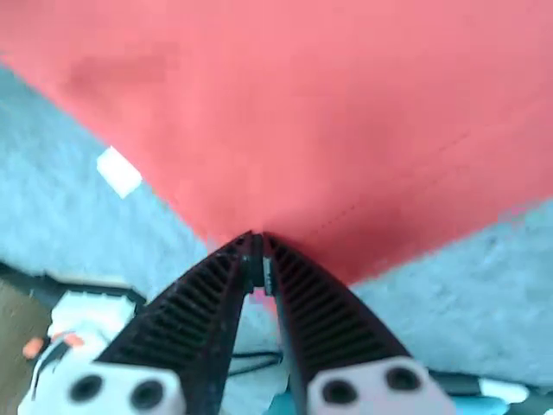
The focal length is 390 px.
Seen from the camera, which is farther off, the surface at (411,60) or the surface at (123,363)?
The surface at (411,60).
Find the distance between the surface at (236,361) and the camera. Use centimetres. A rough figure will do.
It's roughly 28 cm from the lens.
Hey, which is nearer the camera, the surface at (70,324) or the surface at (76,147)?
It's the surface at (76,147).
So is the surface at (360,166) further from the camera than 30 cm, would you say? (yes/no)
no
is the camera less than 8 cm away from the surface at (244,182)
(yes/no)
no
